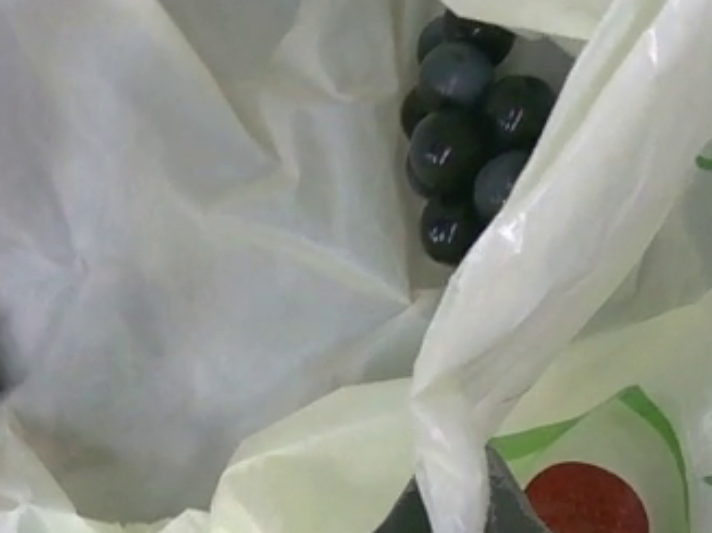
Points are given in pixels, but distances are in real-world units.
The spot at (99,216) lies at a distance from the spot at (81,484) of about 7.4 cm.
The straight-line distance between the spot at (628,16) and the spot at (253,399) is 17.1 cm.
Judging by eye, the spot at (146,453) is 26.1 cm from the camera.
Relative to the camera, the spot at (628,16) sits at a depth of 10.8 cm.
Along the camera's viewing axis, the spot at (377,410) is 18.4 cm out.
